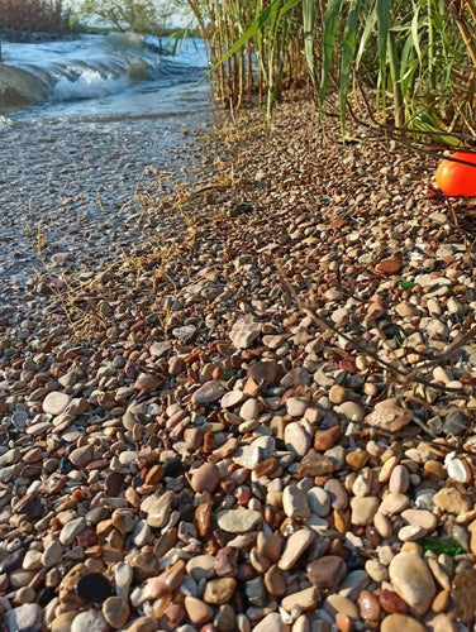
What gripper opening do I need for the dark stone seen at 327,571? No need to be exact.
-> 2 centimeters
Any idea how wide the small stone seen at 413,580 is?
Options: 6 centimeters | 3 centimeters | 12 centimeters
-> 3 centimeters
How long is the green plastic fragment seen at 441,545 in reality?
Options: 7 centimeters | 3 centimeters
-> 3 centimeters
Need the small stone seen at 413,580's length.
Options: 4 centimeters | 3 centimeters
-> 4 centimeters
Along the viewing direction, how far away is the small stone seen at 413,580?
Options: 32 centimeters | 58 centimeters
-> 58 centimeters
